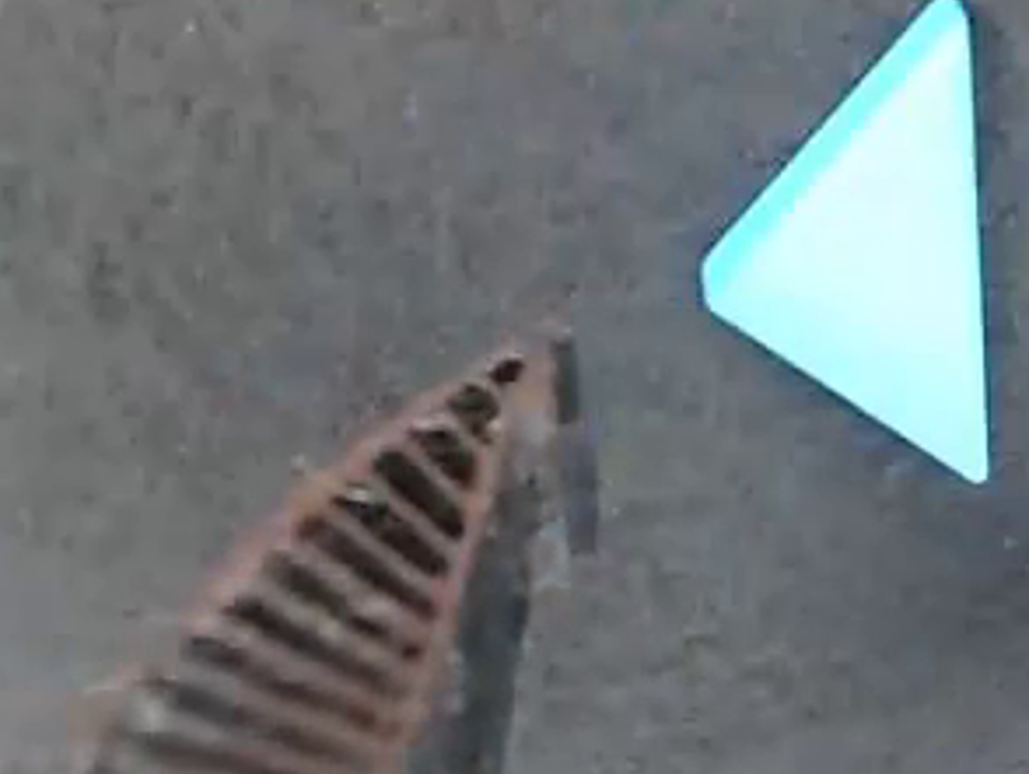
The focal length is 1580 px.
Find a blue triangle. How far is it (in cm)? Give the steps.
Pixel: (873, 253)
Endpoints: (713, 247), (983, 237)
Apparent size = sqrt((983 - 713)^2 + (247 - 237)^2) = 270 px
True size: about 2.5 cm
Distance = focal length * true size / apparent size = 1580 * 2.5 / 270 = 14.6 cm
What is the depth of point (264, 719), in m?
0.09
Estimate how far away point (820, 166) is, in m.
0.15
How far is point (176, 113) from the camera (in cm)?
14.6
